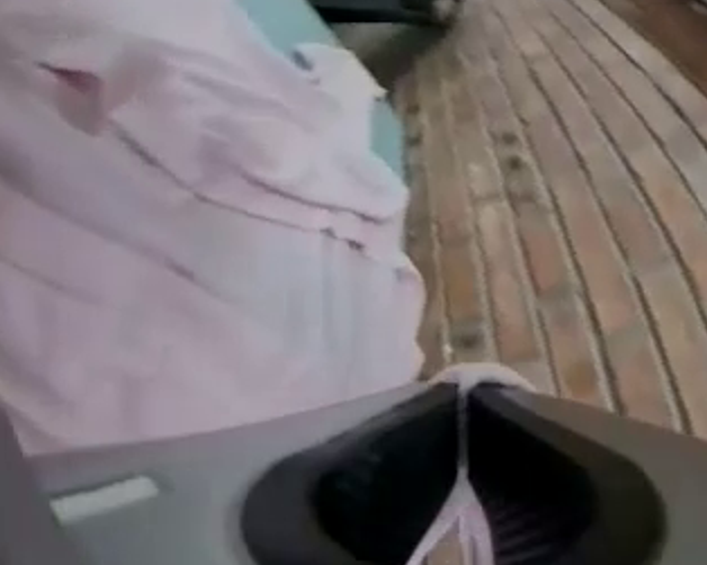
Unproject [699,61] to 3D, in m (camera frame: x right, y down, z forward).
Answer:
(0.517, -0.336, 0.270)

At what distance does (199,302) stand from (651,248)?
44.6cm

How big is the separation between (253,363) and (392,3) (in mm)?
759

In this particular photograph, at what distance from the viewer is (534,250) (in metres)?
0.388

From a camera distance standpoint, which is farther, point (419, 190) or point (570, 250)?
point (419, 190)

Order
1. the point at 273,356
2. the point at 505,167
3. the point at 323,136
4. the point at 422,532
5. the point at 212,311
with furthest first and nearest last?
the point at 505,167
the point at 323,136
the point at 273,356
the point at 212,311
the point at 422,532

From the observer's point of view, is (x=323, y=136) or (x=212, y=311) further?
(x=323, y=136)

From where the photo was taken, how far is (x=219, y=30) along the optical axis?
0.306 m

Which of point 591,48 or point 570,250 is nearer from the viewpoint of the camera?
point 570,250

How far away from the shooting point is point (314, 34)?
18.91 inches

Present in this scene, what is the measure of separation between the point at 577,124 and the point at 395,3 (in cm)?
51.1

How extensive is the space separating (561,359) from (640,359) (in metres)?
0.086

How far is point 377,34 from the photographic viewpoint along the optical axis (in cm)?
100.7

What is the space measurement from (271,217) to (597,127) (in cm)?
46.2

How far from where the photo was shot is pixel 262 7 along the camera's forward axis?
1.279 feet

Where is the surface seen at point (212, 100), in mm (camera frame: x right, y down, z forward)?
(-139, -159, 294)

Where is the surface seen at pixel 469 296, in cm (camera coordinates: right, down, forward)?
(14.9, 2.1, 43.2)

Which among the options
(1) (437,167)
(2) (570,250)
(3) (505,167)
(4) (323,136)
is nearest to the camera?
(2) (570,250)

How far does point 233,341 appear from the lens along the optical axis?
0.873 ft

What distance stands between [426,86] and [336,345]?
0.632 meters

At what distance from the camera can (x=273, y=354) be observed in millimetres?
287

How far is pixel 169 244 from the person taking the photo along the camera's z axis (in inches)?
9.87

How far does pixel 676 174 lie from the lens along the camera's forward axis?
0.278m
